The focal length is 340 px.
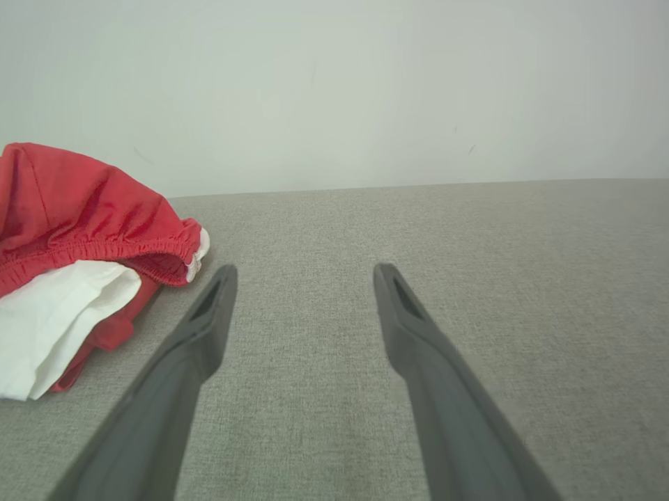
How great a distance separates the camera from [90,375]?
0.201 metres

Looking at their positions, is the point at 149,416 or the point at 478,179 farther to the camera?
the point at 478,179

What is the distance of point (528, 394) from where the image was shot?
0.196m

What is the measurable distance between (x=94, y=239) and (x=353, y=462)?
0.228 m

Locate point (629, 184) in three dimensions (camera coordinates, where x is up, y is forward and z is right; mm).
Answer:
(81, 436, 363)

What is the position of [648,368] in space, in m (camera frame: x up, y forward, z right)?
(-0.072, 0.208, 0.190)

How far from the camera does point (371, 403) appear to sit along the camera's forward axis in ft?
0.627

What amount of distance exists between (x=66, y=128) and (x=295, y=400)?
67.1 cm

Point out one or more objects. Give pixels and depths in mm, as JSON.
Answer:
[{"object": "garment", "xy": [16, 229], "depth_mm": 191}]

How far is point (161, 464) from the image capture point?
0.057 metres

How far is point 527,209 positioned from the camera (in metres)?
0.383

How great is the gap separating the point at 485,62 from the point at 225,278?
2.010 feet

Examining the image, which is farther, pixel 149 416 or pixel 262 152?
pixel 262 152

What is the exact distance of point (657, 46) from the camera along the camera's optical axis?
1.806ft

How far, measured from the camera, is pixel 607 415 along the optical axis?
0.612ft

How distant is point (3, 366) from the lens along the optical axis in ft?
0.574

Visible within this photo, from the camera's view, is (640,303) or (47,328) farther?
(640,303)

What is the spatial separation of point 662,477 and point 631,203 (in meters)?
0.320
